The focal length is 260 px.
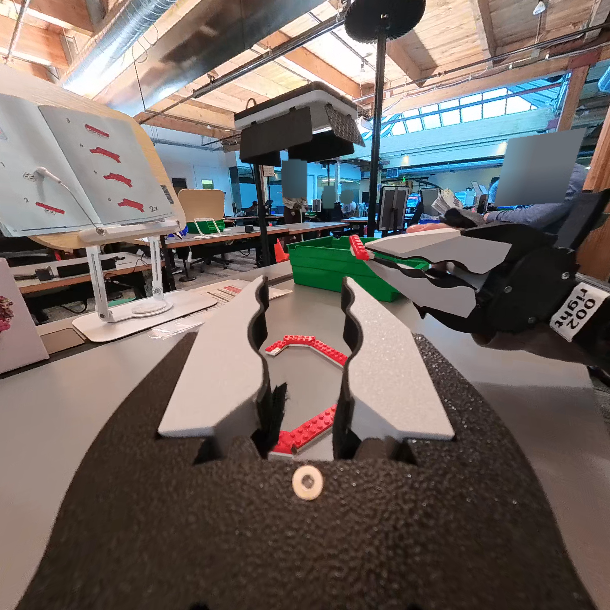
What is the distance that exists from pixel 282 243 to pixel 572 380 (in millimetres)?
4838

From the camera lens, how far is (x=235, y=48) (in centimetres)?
258.5

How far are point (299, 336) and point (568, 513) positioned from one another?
293 millimetres

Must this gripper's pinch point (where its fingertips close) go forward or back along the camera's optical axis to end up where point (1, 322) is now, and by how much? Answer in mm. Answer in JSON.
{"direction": "forward", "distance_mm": 169}

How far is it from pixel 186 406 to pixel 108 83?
18.680 feet

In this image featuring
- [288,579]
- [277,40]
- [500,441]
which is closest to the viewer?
[288,579]

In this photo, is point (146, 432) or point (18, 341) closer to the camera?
point (146, 432)

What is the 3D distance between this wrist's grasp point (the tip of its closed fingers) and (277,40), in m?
5.31

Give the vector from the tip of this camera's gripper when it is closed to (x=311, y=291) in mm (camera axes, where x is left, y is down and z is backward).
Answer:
(-15, -18, -464)

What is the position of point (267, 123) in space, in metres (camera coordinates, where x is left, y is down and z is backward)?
(0.093, -0.442, -0.624)

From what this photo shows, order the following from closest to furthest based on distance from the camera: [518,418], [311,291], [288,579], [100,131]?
[288,579], [518,418], [100,131], [311,291]

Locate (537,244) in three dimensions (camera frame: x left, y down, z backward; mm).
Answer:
(-168, -43, -185)

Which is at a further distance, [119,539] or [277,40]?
[277,40]

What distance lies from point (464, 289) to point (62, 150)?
1.773 ft

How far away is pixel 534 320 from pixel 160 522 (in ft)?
0.88

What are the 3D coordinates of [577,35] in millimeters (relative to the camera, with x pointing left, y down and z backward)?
(-3830, -3789, -3598)

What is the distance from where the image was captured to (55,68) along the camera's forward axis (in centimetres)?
425.1

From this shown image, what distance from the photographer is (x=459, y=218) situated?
20.6 centimetres

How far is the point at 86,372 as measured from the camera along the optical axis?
33.2 centimetres

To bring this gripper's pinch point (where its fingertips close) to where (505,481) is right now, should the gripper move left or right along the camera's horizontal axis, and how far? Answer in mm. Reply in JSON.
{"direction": "right", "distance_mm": 42}

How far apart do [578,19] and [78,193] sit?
676.3 centimetres

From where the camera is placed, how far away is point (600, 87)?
387.9cm

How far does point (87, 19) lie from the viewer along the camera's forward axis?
3.14m

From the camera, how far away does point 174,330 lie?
0.44 metres

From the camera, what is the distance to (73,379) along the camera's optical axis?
1.042 feet

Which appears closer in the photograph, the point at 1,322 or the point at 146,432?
the point at 146,432

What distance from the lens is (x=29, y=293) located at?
132.0 centimetres
